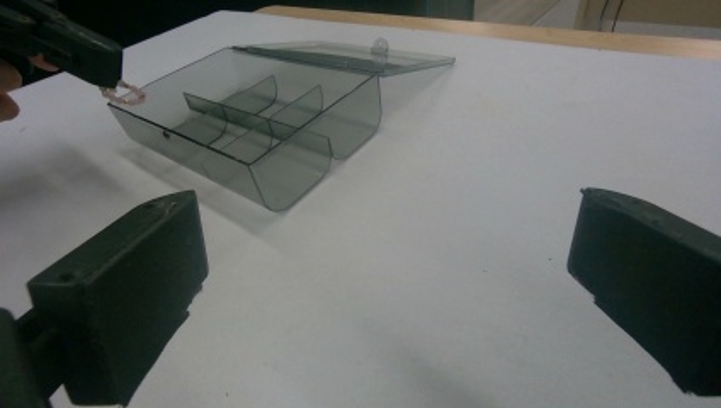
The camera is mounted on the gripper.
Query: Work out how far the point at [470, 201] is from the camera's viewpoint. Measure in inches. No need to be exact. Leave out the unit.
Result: 9
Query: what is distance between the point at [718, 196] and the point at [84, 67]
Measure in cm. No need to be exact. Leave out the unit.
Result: 36
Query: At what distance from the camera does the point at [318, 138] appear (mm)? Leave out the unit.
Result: 235
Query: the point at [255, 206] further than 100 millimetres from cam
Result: Yes.
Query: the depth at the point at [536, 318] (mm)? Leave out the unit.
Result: 158
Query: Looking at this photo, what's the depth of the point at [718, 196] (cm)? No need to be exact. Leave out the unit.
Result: 19
